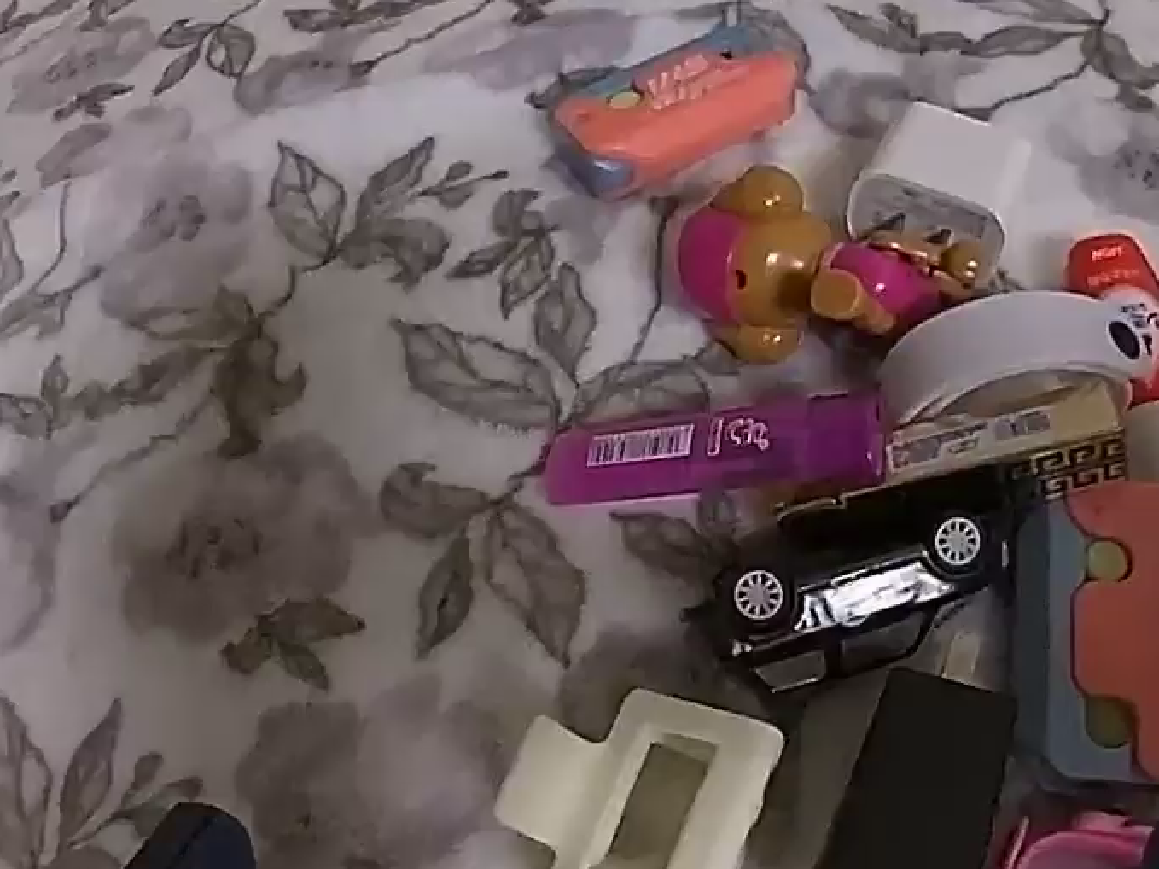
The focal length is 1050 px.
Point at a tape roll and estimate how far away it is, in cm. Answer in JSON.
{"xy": [1013, 347], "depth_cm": 21.5}
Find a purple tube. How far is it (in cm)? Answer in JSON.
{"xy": [794, 439], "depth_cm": 22.4}
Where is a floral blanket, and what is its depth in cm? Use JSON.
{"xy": [64, 408], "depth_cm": 27.9}
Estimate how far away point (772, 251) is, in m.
0.243
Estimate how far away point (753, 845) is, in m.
0.216
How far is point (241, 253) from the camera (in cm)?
29.9
